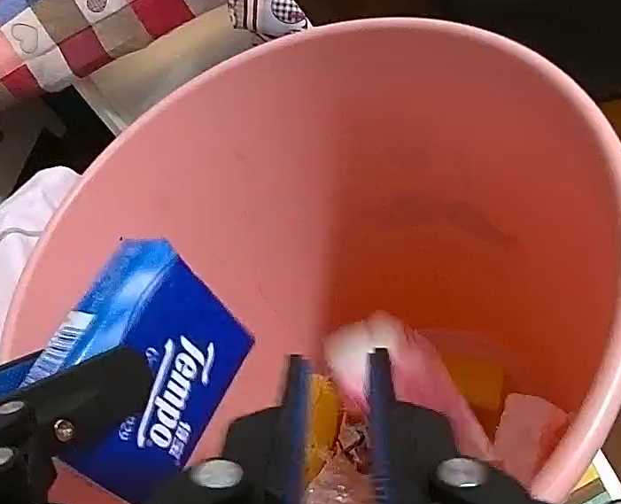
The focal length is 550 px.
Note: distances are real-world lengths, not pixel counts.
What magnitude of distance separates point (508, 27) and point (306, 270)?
51.3 centimetres

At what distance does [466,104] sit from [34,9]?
2.525 ft

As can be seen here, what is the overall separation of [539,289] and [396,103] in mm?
108

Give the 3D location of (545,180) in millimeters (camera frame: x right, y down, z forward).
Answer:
(85, -26, 184)

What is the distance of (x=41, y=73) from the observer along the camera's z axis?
804mm

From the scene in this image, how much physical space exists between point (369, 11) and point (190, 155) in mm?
524

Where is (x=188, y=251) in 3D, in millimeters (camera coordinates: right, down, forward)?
(-61, 0, 269)

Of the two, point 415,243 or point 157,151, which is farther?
point 415,243

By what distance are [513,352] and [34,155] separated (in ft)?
4.83

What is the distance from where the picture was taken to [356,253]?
1.051 feet

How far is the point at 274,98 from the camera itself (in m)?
0.25

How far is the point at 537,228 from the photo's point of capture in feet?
0.70

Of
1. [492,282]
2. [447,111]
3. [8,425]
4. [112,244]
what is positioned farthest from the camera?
[492,282]

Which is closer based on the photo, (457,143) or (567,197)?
(567,197)

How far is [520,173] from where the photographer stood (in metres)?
0.20

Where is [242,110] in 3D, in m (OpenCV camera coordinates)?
(-0.032, -0.066, 0.247)

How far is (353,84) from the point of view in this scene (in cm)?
23.3

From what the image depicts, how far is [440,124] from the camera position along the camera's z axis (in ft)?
0.74

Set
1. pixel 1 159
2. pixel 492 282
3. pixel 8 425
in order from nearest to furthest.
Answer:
pixel 8 425 < pixel 492 282 < pixel 1 159

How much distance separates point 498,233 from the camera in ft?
0.83

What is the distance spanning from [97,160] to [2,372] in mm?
118

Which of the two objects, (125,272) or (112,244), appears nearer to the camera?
(125,272)

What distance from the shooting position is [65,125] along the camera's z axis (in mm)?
1525
